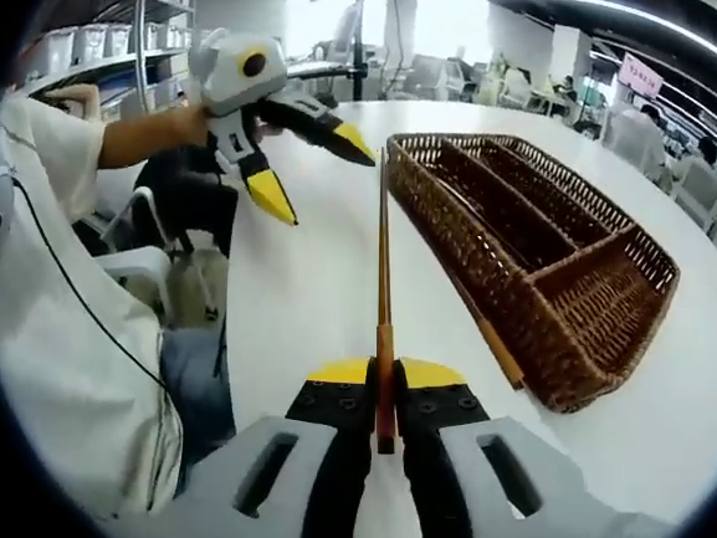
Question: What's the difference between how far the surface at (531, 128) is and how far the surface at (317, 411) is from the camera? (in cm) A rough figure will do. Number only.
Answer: 53

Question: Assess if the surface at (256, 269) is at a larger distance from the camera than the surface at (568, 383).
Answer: yes

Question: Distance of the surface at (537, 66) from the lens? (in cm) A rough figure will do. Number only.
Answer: 306

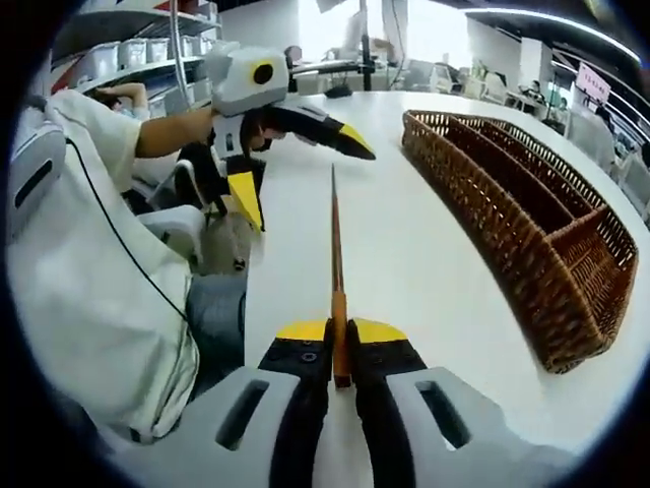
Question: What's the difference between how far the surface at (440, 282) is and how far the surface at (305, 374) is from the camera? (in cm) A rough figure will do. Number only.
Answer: 7

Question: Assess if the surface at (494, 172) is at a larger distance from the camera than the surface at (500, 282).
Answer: yes

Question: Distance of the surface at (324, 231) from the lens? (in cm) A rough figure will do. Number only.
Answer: 18

